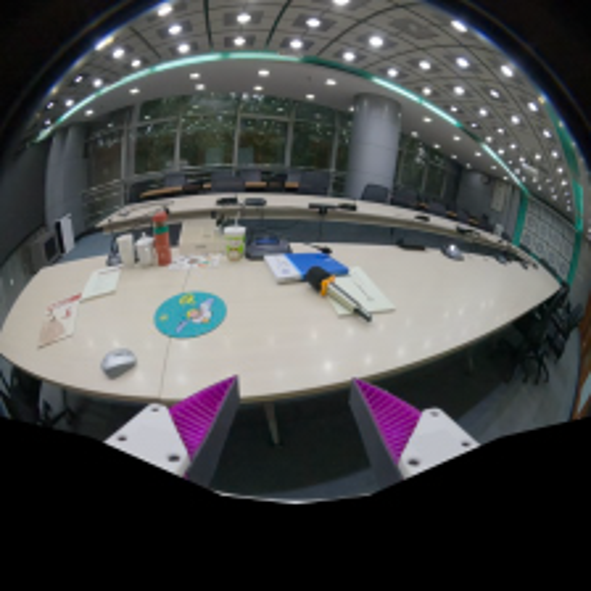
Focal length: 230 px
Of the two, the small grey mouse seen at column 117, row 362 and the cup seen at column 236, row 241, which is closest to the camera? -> the small grey mouse
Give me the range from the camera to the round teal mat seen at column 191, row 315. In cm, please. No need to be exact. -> 61 cm
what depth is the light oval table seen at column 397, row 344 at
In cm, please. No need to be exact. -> 59 cm
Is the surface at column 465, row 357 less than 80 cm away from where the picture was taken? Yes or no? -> no
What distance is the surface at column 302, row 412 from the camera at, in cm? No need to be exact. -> 117 cm
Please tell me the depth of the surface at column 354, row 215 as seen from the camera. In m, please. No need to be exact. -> 2.21 m
